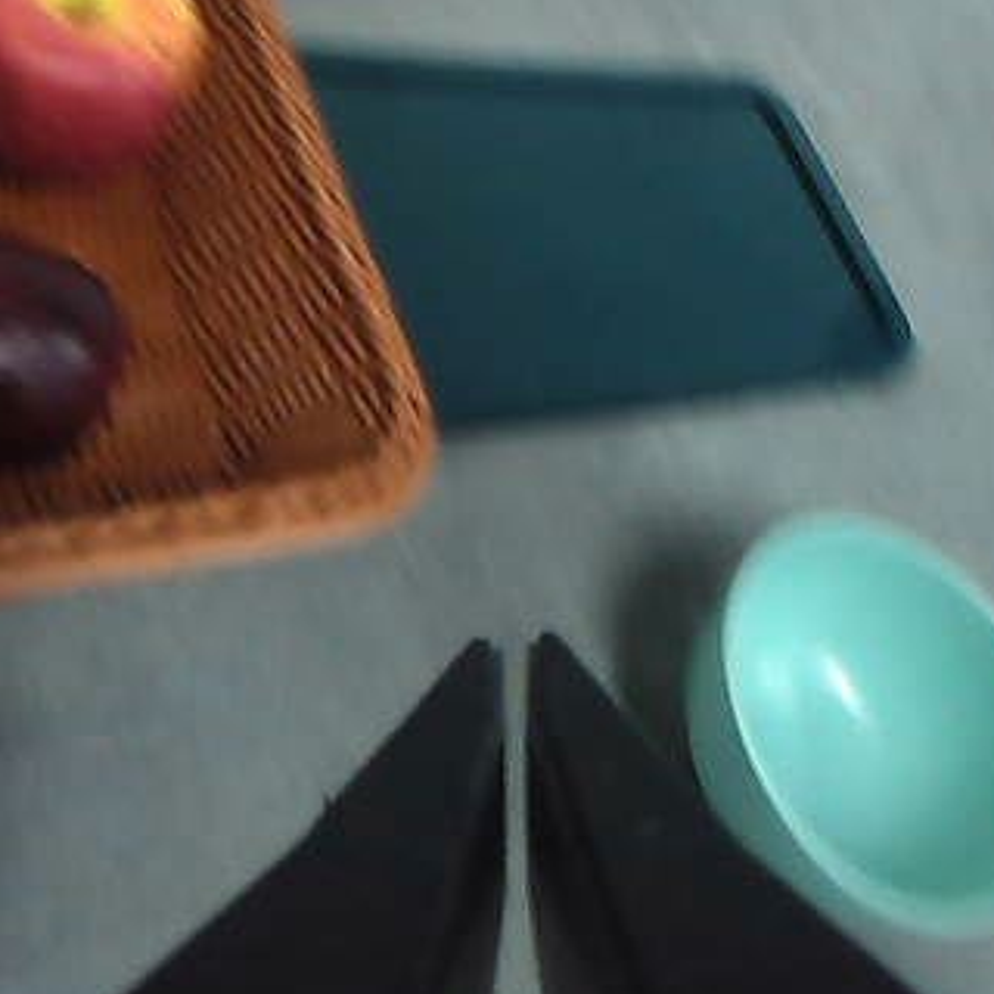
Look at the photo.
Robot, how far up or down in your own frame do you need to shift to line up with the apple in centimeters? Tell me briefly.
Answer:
Just 1.3 cm up.
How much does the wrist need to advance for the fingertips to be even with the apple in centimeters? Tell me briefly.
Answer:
Around 26.9 cm forward.
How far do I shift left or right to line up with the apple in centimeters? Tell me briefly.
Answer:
It's 12.0 cm left.
